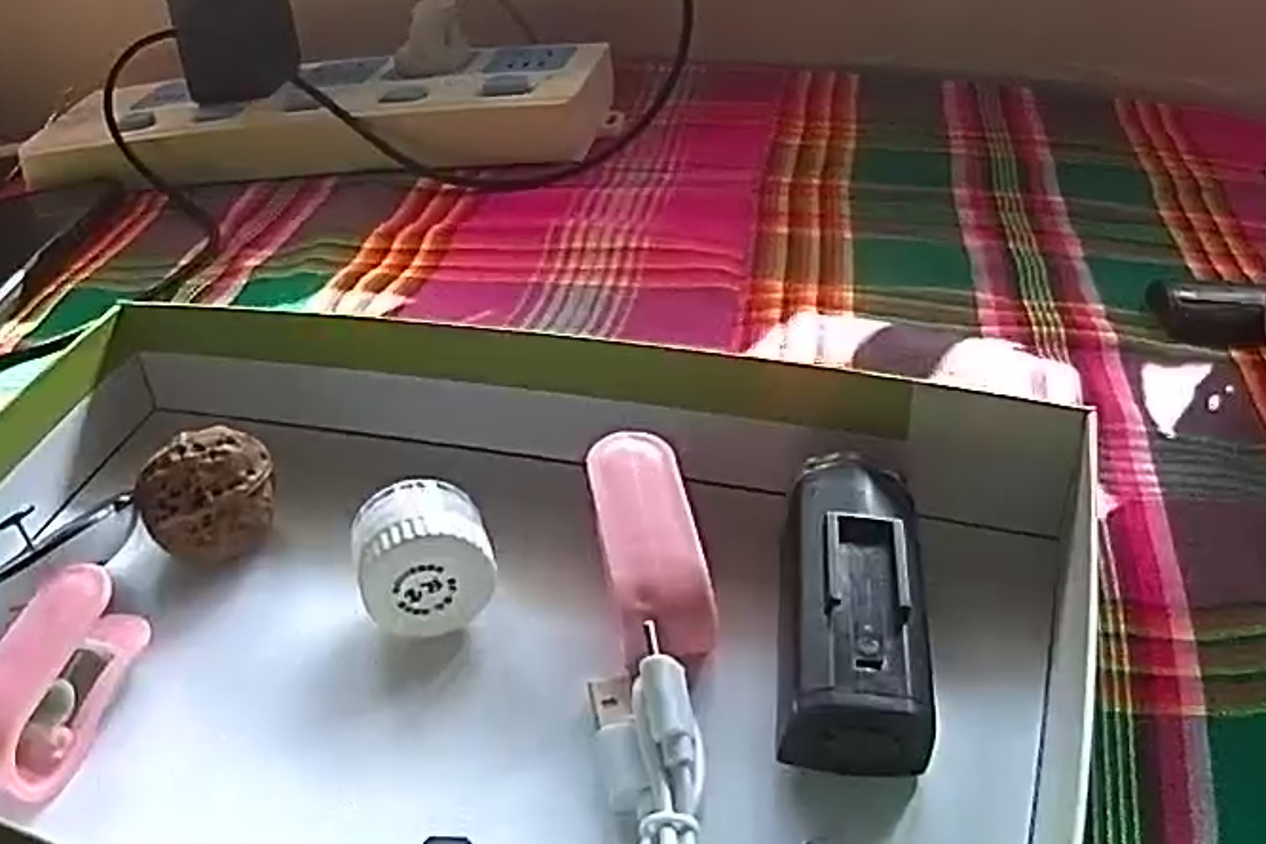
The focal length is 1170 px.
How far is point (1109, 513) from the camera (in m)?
0.250
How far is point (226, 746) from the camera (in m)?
0.217
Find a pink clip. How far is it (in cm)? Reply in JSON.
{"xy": [27, 717], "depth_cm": 20.8}
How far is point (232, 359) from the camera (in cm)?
28.3
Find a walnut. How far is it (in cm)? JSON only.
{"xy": [207, 495], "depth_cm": 24.1}
